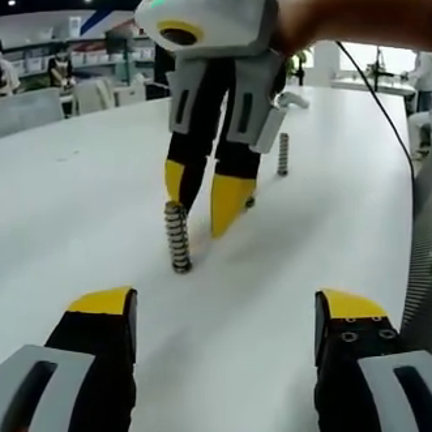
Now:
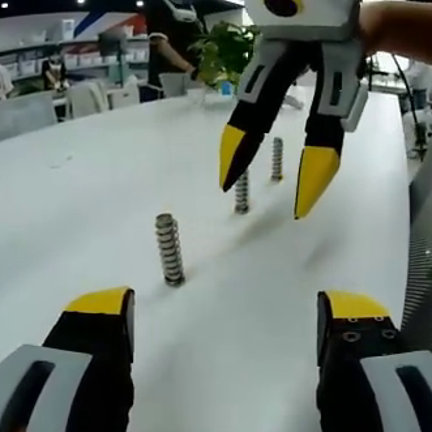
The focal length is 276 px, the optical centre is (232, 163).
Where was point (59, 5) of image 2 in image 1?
[66, 3]
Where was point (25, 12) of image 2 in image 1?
[32, 9]
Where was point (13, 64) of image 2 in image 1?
[20, 61]
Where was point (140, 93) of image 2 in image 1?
[146, 91]
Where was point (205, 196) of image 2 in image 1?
hidden
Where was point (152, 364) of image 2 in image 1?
[155, 352]
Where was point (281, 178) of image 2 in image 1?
[286, 173]
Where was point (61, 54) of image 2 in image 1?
[68, 51]
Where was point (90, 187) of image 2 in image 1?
[97, 181]
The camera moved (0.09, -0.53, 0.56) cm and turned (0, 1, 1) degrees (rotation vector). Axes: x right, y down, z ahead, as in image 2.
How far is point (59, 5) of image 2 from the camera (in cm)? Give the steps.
Match in image 1: (66, 3)
Lens distortion: too large to triangulate
Estimated depth ~ 348.8 cm
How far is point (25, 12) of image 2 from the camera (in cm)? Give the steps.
Match in image 1: (32, 9)
Lens distortion: too large to triangulate
Estimated depth ~ 310.0 cm
